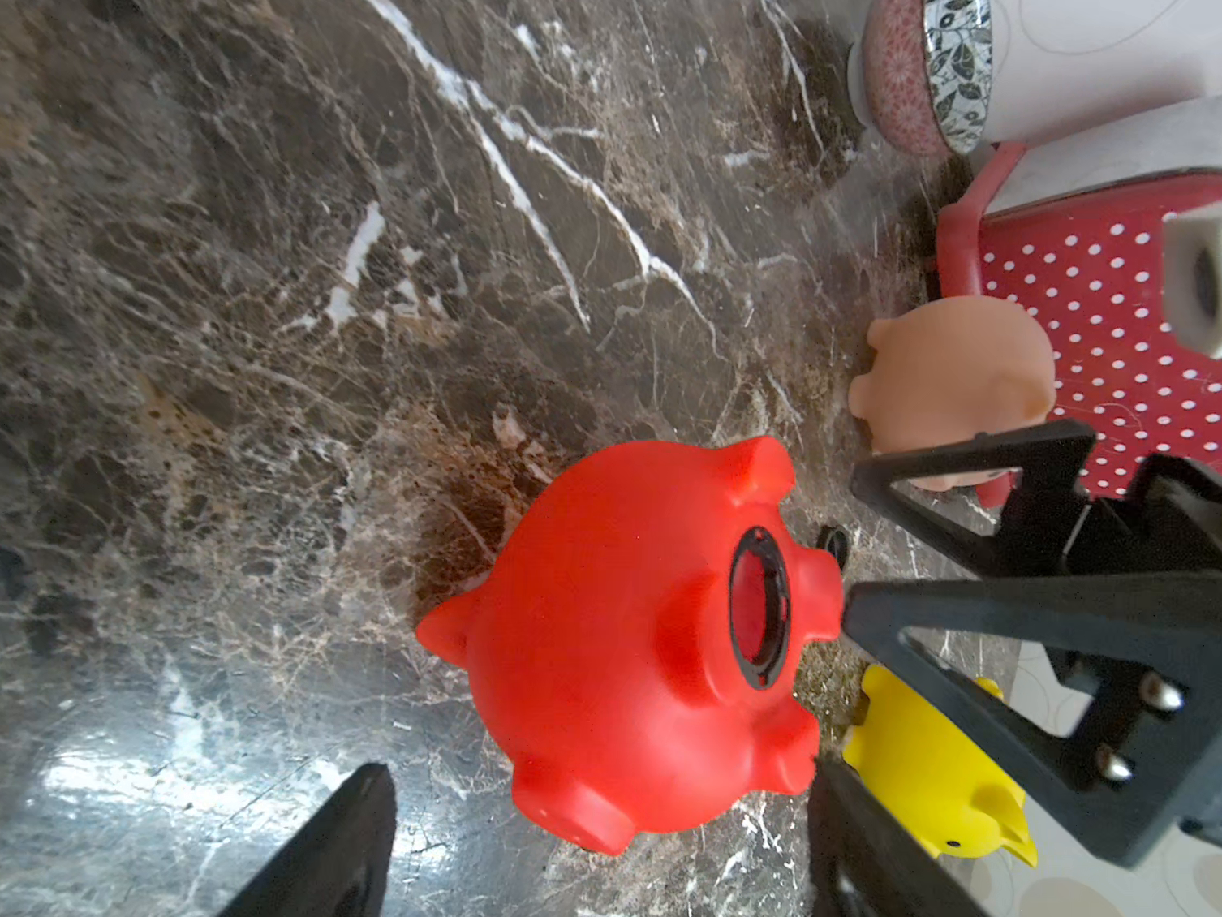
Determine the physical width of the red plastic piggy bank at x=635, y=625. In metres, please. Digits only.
0.12
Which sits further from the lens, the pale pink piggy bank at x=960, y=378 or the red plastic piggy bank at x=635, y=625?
pale pink piggy bank
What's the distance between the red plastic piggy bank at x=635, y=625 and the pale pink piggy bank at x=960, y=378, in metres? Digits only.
0.29
